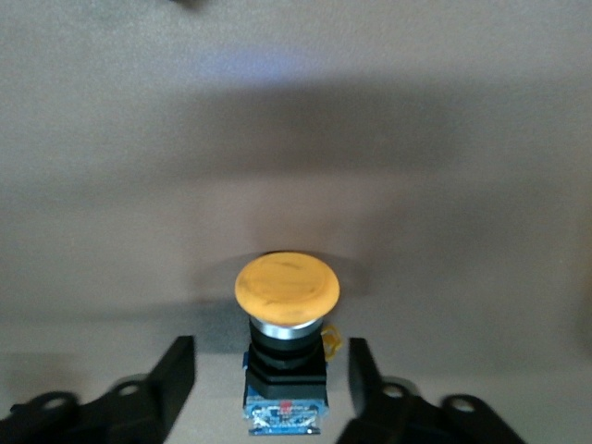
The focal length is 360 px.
In three-dimensional space, how far apart are the yellow button located at 286,351 and the surface at 266,425? Measure in centimetres. Number only.
4.2

how far past the yellow button located at 286,351 is the surface at 203,323, depth-wise
Measure in centimetres. Number only.
3.2

Roughly how far is the surface at 203,323 from the surface at 154,384 in the actual scene? Measure in centimetres. Number only.
4.4

For this image, determine the depth of the surface at 314,288. Measure in centimetres. Number only.
12.1

does the camera sit more than 9 cm from the surface at 266,425
yep

